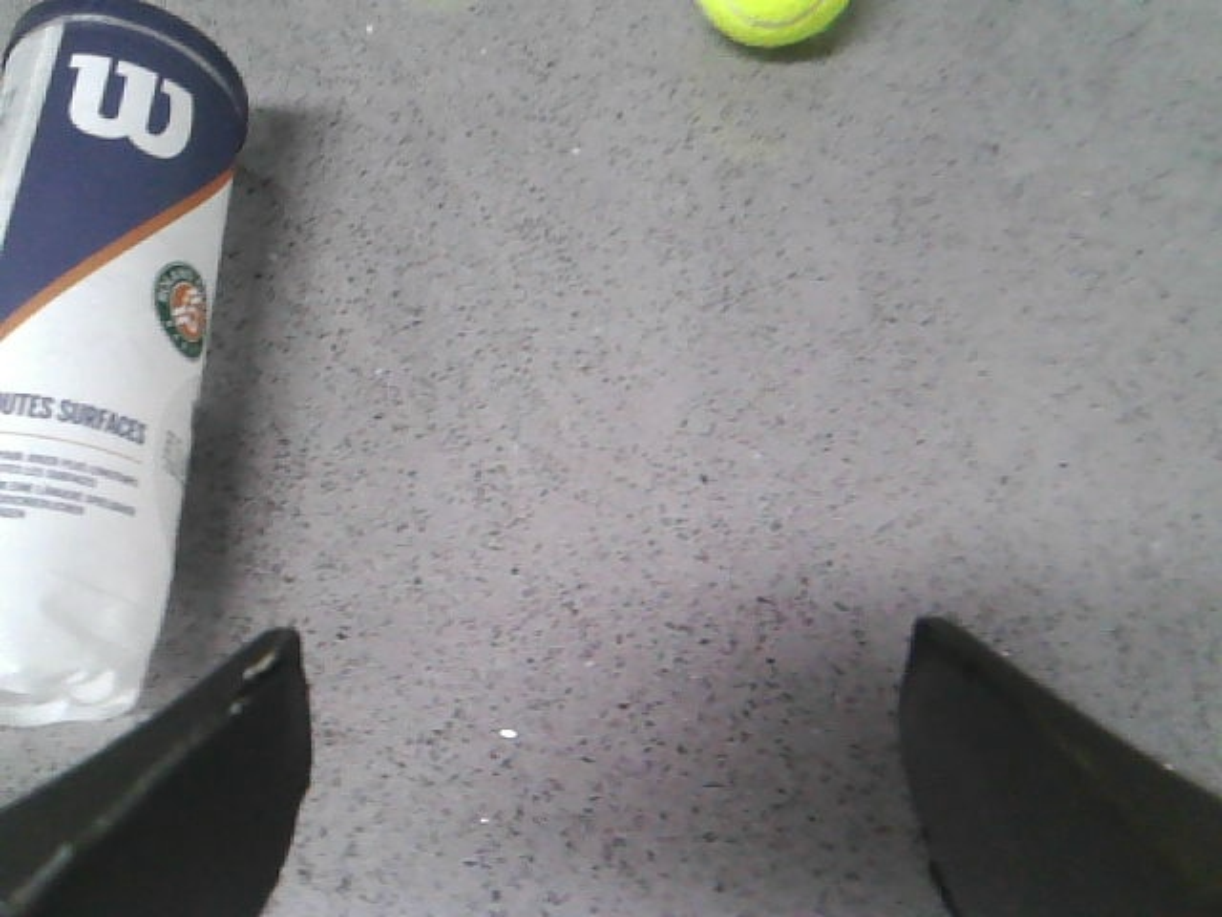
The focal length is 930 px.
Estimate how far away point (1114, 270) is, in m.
0.331
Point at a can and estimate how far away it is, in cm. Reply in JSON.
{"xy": [125, 106], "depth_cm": 29.3}
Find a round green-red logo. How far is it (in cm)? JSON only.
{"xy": [180, 295], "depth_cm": 29.5}
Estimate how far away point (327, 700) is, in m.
0.282
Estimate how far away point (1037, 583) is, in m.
0.284
